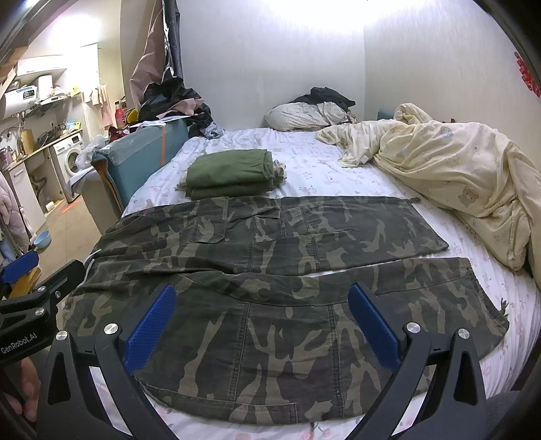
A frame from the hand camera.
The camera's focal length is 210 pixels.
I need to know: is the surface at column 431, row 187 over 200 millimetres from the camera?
yes
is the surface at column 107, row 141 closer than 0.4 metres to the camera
no
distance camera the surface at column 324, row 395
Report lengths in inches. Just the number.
7.4
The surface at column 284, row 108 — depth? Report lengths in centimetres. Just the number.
140.1
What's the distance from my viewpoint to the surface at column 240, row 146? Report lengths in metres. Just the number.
1.096
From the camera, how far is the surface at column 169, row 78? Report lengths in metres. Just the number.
0.893
